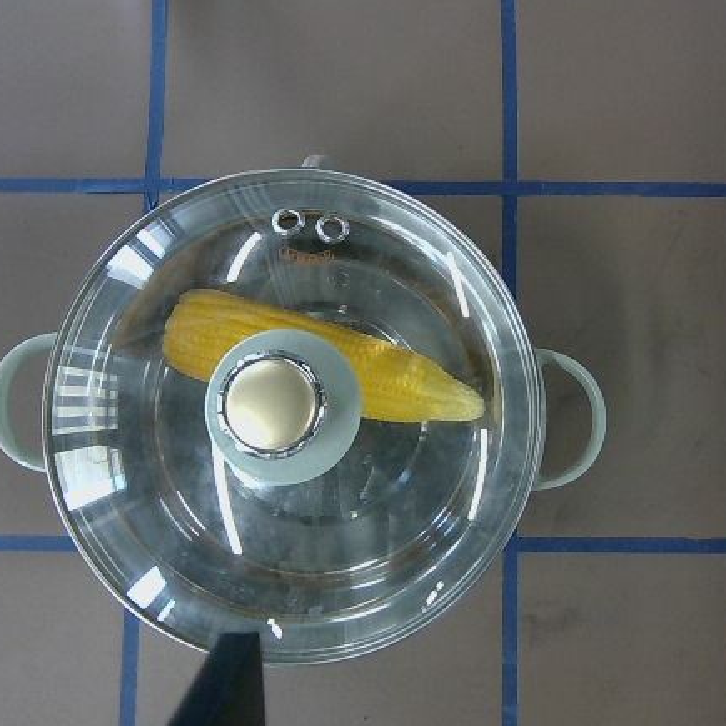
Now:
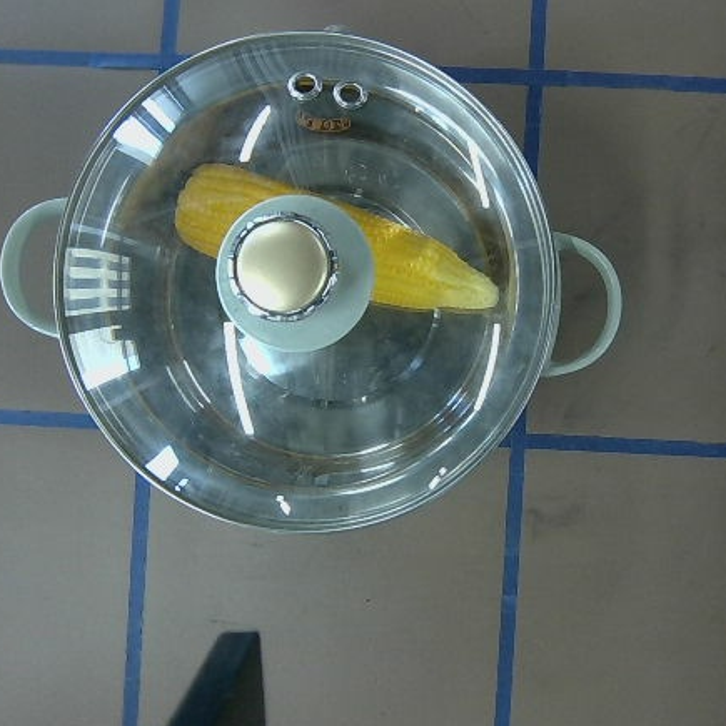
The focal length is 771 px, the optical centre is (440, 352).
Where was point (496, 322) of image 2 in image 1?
[483, 428]
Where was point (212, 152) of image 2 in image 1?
[200, 277]
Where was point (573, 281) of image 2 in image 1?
[556, 387]
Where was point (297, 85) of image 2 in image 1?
[281, 221]
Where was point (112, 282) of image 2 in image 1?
[100, 413]
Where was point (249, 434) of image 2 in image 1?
[238, 555]
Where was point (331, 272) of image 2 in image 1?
[319, 406]
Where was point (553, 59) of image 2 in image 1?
[526, 170]
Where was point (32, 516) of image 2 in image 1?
[18, 645]
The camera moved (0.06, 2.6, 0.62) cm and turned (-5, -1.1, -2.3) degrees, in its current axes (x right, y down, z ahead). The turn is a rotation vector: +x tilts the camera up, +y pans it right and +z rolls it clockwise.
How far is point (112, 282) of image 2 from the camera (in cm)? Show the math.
In image 1: (100, 413)
Lens distortion: small
Without the rotation = (100, 413) rotated by (5, 1.1, 2.3) degrees = (117, 332)
Disparity in y = 332 - 282 = 50 px
Pixels from centre = 332 - 352 = -20 px
Depth = (focal length * move down - pixels from centre * move ahead) / disparity = (771 * 2.6 - (-20) * 0.62) / 50 = (2004.6 - (-12.4)) / 50 = 2017 / 50 = 40.3 cm
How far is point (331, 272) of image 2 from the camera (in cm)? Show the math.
In image 1: (319, 406)
Lens distortion: small
Without the rotation = (319, 406) rotated by (5, 1.1, 2.3) degrees = (334, 334)
Disparity in y = 334 - 272 = 62 px
Pixels from centre = 334 - 352 = -18 px
Depth = (focal length * move down - pixels from centre * move ahead) / disparity = (771 * 2.6 - (-18) * 0.62) / 62 = (2004.6 - (-11.16)) / 62 = 2015.76 / 62 = 32.5 cm
